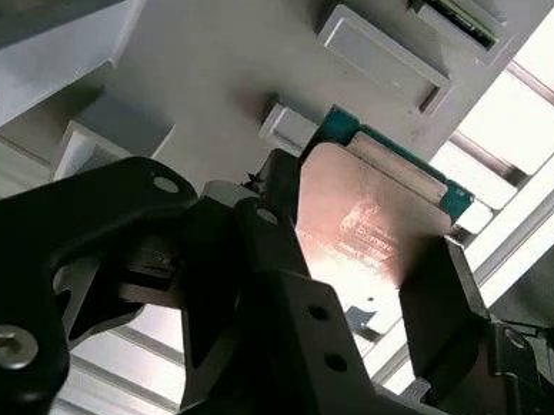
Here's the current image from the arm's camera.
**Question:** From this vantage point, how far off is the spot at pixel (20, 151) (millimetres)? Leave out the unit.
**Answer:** 289

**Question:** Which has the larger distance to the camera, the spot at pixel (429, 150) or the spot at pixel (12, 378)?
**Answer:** spot at pixel (429, 150)

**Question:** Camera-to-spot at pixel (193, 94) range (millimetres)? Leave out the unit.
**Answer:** 260

